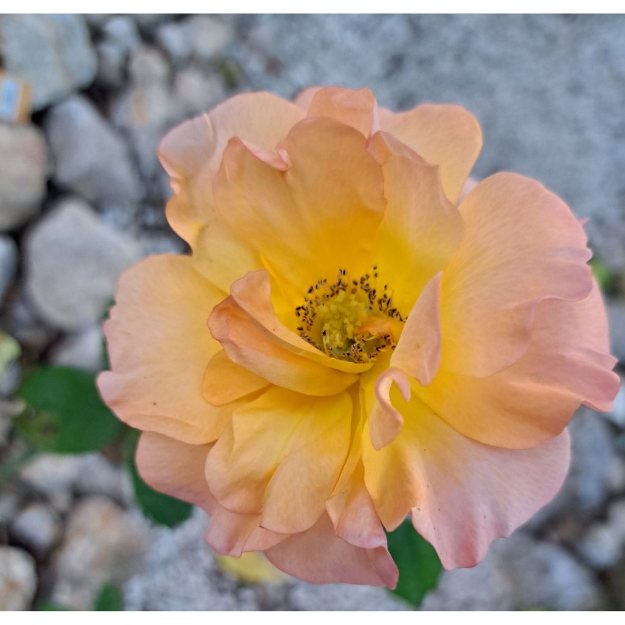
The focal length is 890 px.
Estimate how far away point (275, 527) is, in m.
0.13
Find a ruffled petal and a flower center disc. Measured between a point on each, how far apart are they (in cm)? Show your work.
Ruffled petal: at (509, 272), depth ≈ 13.0 cm
Flower center disc: at (350, 317), depth ≈ 15.3 cm
Offset in the image plane ≈ 2.3 cm
Depth offset = 15.3 − 13.0 = 2.3 cm
Straight-line distance = √(offset in the image plane² + depth offset²) = √(2.3² + 2.3²) = 3.3 cm
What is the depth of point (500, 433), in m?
0.13
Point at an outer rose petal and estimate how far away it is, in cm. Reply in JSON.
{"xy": [459, 484], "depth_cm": 13.5}
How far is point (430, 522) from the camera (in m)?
0.13
